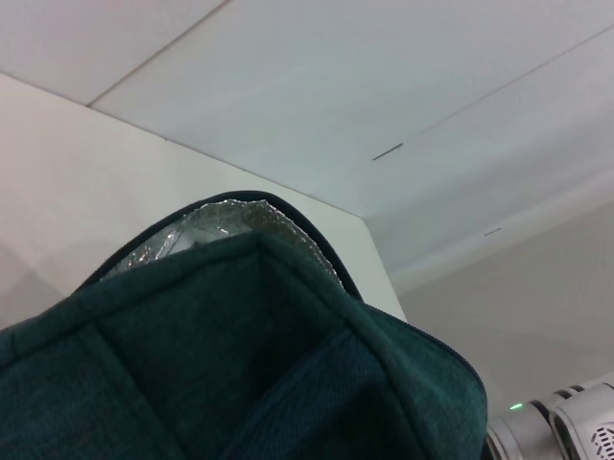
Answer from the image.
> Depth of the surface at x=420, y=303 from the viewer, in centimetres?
160.4 cm
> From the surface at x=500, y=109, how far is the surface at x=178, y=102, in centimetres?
41.5 cm
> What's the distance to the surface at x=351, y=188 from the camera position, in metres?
0.821 m
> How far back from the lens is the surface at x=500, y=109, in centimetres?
72.3 cm
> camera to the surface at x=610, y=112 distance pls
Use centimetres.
85.5 cm
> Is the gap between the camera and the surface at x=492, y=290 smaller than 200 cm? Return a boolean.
True
